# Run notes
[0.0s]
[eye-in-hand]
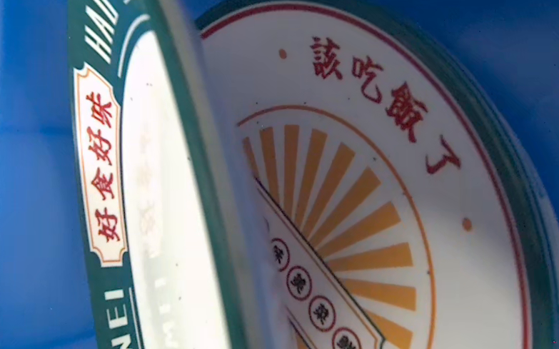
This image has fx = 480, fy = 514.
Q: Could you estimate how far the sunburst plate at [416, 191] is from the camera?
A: It's about 14.6 cm away.
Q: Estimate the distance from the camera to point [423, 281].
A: 14.6 cm from the camera.
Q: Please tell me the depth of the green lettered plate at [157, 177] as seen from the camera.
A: Somewhere near 16.8 cm.
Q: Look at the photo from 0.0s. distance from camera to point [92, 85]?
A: That's 18.3 cm.
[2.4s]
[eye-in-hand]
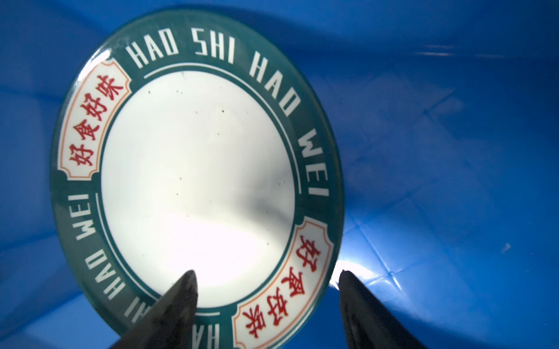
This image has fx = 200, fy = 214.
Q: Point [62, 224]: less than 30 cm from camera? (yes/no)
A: yes
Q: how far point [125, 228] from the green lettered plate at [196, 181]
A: Looks like 7.1 cm.
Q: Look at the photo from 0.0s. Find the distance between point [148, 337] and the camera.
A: 18.2 cm.
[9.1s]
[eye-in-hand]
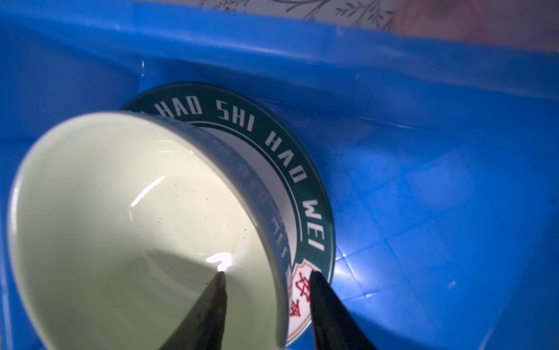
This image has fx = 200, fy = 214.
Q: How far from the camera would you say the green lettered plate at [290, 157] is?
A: The green lettered plate at [290, 157] sits about 12.2 cm away.
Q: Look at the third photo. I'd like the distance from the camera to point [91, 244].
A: Estimated at 12.3 cm.
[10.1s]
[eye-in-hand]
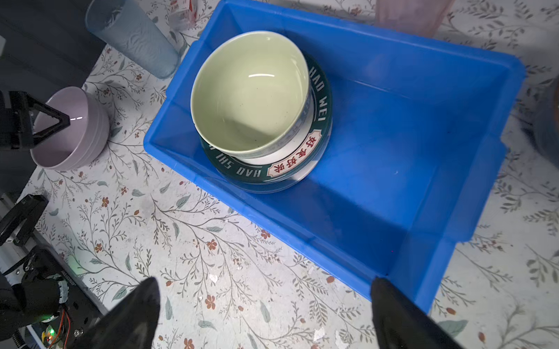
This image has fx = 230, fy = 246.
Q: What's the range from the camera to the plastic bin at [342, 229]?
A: The camera is 31.6 cm from the plastic bin at [342, 229].
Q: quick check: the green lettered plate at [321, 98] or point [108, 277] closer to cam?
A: Looks like the green lettered plate at [321, 98].
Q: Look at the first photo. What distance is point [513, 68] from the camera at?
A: Estimated at 15.6 cm.
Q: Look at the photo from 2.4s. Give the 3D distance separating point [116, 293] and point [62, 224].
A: About 6.2 cm.
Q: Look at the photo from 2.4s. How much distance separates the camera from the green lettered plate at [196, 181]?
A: The camera is 13.2 cm from the green lettered plate at [196, 181].
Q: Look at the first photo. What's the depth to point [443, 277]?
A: Close to 14.1 cm.
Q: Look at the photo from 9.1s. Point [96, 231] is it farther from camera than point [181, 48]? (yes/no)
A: yes
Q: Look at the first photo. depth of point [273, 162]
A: That's 18.7 cm.
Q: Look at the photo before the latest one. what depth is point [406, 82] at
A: Maybe 6.4 cm.
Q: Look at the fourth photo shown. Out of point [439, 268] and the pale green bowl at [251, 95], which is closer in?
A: Should be point [439, 268].
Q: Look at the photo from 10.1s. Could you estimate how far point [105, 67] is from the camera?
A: Estimated at 51.1 cm.
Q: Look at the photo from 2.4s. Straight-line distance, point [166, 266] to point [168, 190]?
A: Roughly 5.2 cm.
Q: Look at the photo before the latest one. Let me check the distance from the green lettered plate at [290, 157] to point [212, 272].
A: 10.6 cm or so.
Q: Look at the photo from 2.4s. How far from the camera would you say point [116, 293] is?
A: 14.2 cm from the camera.
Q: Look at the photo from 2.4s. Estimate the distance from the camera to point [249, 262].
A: I'd estimate 12.3 cm.
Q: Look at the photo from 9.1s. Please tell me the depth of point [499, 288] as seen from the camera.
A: Somewhere near 14.2 cm.
